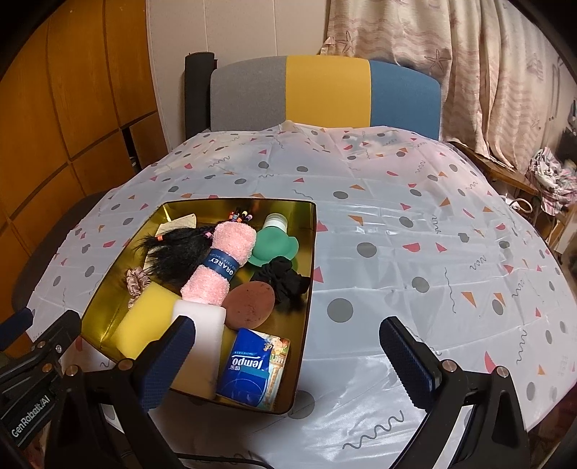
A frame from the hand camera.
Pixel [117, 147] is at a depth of eighty-one centimetres.
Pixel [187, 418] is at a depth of sixteen centimetres.
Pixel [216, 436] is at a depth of fifteen centimetres.
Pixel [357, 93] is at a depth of seventy-five centimetres.
